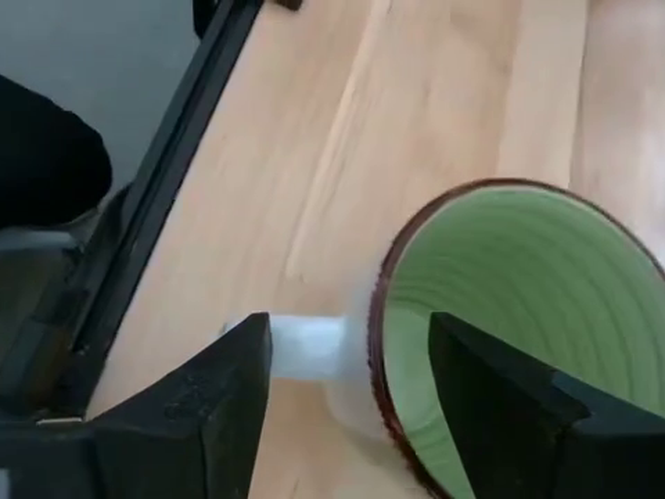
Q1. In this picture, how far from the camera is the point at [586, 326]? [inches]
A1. The camera is 5 inches from the point at [586, 326].

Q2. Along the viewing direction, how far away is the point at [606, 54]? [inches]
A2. Somewhere near 12 inches.

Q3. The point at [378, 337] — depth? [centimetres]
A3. Looks like 10 centimetres.

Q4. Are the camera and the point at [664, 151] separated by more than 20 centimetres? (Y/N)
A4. Y.

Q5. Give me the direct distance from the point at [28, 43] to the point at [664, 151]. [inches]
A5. It comes to 49 inches.

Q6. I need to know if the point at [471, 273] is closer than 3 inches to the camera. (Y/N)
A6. N.

